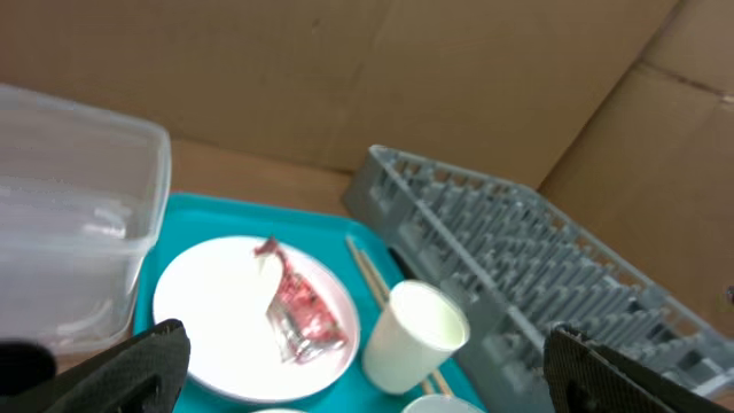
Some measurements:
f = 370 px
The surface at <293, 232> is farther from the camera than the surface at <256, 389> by 8.1 inches.
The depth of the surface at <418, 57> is 25.7 inches.
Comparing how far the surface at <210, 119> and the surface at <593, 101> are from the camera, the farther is the surface at <593, 101>.
